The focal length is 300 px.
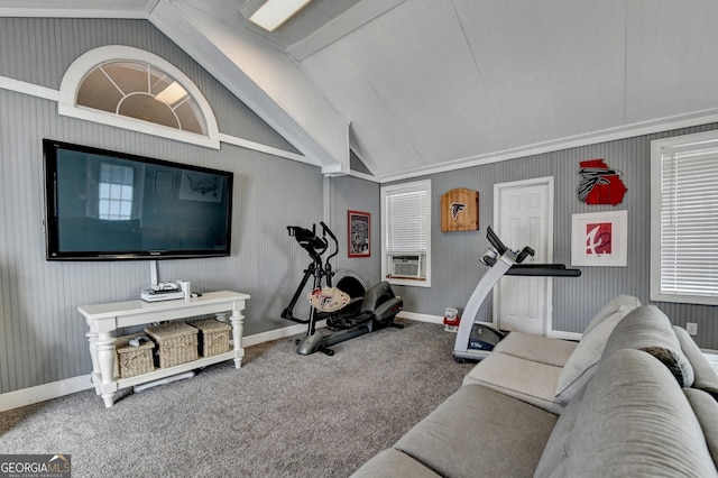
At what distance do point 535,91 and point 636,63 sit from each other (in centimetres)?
80

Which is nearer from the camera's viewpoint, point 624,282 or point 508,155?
point 624,282

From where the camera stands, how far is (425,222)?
4.87m

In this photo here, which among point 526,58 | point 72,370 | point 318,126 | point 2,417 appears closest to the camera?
point 2,417

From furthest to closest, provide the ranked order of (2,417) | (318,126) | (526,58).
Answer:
(318,126) → (526,58) → (2,417)

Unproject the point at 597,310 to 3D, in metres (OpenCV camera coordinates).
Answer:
(2.78, 0.83, 3.47)

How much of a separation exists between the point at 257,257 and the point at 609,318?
11.0 ft

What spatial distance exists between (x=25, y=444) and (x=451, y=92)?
15.0 ft

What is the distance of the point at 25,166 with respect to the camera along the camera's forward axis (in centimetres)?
226

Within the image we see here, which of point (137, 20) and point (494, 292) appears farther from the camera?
point (494, 292)

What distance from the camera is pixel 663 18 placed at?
7.81 feet

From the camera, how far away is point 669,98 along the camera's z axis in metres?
2.91

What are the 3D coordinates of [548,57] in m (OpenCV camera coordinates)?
(1.80, -1.73, 2.84)

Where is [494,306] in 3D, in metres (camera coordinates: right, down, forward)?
(1.89, 0.95, 4.18)

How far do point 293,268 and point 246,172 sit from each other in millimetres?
1384

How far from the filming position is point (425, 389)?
8.05 ft

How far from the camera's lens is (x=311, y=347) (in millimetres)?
3248

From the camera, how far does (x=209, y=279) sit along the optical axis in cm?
326

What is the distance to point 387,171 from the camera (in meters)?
5.05

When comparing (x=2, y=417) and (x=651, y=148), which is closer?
(x=2, y=417)

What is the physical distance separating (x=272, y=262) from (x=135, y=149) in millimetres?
1822

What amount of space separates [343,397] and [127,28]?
12.3 feet

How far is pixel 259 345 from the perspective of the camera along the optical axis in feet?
11.7
